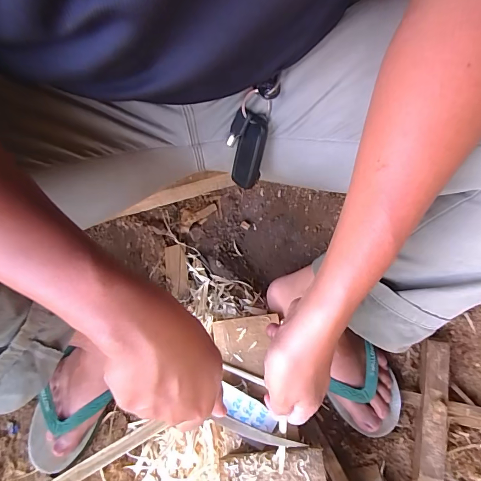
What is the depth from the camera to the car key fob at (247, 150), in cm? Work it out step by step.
Opposite edges: (255, 112), (244, 189)
True size parallel to the image plane ≈ 7.9 cm
Apparent size = √((255 - 244)² + (189 - 112)²) = 78 px
Focal length ≈ 360 px
Distance = focal length · true size / apparent size = 360 · 7.9 / 78 = 36.5 cm
